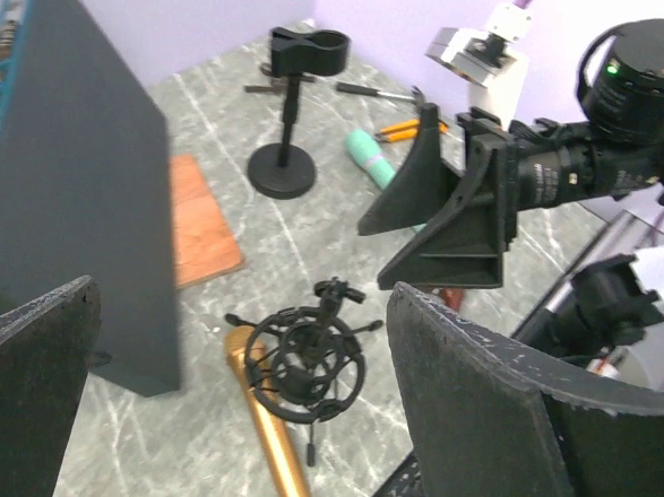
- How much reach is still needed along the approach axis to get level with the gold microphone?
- 43 mm
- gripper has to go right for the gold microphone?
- yes
